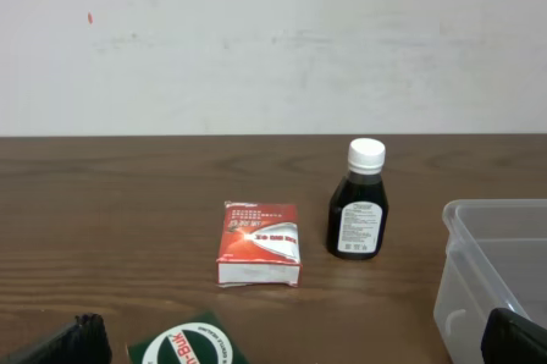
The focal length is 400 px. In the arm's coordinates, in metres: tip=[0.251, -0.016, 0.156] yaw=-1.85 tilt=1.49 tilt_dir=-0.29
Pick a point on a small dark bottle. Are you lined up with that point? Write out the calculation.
Small dark bottle: pixel (358, 203)
Spot straight below the gripper: below the picture
Offset right in the picture ≈ 0.068 m
Offset up in the picture ≈ 0.223 m
Picture right, in the arm's axes = (cos(yaw), sin(yaw)) = (cos(-1.85), sin(-1.85)) = (-0.276, -0.961)
Picture up, in the arm's axes = (-sin(yaw), cos(yaw)) = (0.961, -0.276)
Move = offset right * picture right + offset up * picture up = 0.068 * (-0.276, -0.961) + 0.223 * (0.961, -0.276) = (0.196, -0.127) m
New position = tip + move = (0.251, -0.016) + (0.196, -0.127) = (0.447, -0.143) m
Length of the move = sqrt(0.196^2 + (-0.127)^2) = 0.234 m
Lined up (within 0.02 m)? 0.234 >= 0.02, so no
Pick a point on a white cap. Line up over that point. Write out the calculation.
White cap: pixel (365, 149)
Spot straight below the gripper: below the picture
Offset right in the picture ≈ 0.069 m
Offset up in the picture ≈ 0.233 m
Picture right, in the arm's axes = (cos(yaw), sin(yaw)) = (cos(-1.85), sin(-1.85)) = (-0.276, -0.961)
Picture up, in the arm's axes = (-sin(yaw), cos(yaw)) = (0.961, -0.276)
Move = offset right * picture right + offset up * picture up = 0.069 * (-0.276, -0.961) + 0.233 * (0.961, -0.276) = (0.205, -0.131) m
New position = tip + move = (0.251, -0.016) + (0.205, -0.131) = (0.456, -0.147) m
Length of the move = sqrt(0.205^2 + (-0.131)^2) = 0.243 m
Lined up to begin with (within 0.02 m)? 0.243 >= 0.02, so no
